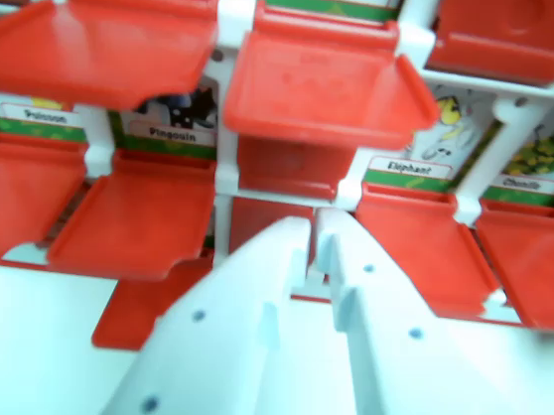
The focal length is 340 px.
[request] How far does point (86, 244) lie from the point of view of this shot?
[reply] About 6.7 centimeters
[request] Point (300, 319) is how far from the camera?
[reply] About 13.6 centimeters
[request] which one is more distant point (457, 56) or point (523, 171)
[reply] Point (523, 171)
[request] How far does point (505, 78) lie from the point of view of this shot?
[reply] About 6.1 centimeters
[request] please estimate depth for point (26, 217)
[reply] About 7.1 centimeters
